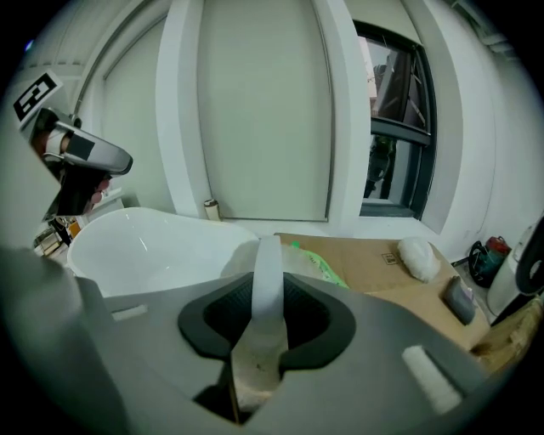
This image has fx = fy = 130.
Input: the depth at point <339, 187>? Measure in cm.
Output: 60.2 cm.
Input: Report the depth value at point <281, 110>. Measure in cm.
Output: 58.5 cm.
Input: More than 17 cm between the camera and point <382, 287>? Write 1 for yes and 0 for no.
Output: 1
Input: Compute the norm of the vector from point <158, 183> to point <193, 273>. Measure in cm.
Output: 84.7 cm.
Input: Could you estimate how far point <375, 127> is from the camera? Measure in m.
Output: 0.611 m.
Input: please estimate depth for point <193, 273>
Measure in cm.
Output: 74.9 cm.
